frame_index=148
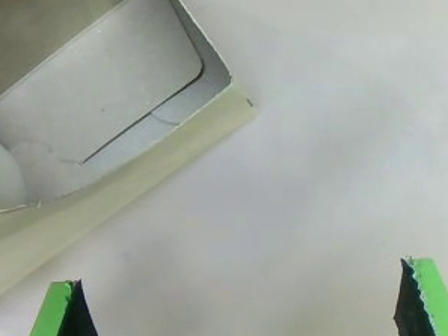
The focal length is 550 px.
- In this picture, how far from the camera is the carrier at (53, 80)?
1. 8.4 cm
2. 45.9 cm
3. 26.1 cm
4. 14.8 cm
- 3
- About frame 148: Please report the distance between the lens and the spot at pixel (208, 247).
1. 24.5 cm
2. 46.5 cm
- 1
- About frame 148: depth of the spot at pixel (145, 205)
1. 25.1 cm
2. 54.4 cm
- 1
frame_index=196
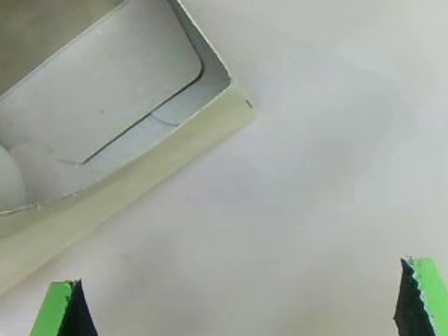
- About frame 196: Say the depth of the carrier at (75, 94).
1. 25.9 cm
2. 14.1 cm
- 1
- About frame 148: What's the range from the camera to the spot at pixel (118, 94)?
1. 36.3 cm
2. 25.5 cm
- 2
